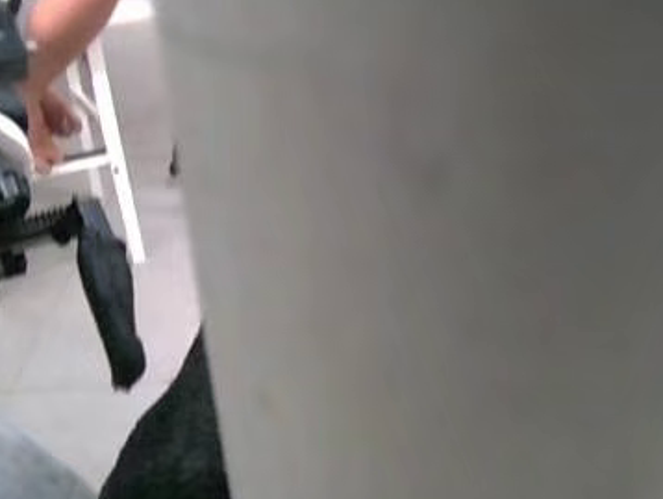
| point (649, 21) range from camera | 1.3 inches |
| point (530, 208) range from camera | 1.5 inches |
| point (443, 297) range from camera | 1.7 inches |
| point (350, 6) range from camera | 1.4 inches |
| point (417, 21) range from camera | 1.4 inches |
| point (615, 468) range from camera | 1.8 inches |
